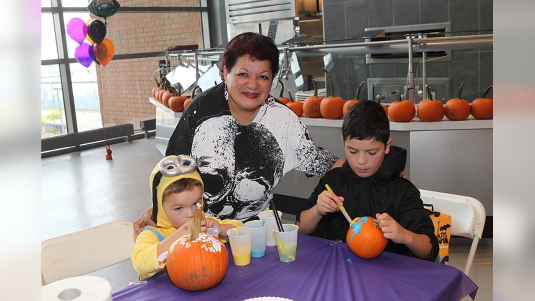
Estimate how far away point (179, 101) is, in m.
5.71
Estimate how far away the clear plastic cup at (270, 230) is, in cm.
198.0
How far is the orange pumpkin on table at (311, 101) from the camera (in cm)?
436.3
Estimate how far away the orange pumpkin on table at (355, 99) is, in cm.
408.2
